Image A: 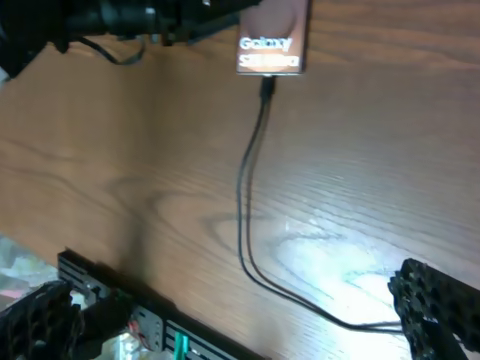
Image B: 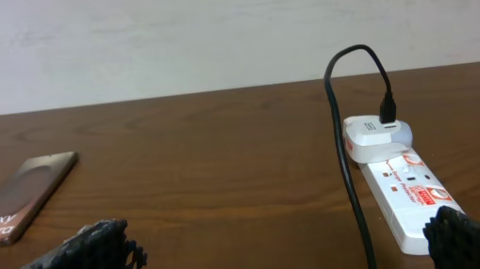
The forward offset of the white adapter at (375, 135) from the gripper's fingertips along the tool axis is 22.8 cm.
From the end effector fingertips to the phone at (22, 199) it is 41.1 cm.
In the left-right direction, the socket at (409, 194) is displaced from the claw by 13.3 cm right.
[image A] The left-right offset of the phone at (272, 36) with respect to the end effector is 5.0 cm right.
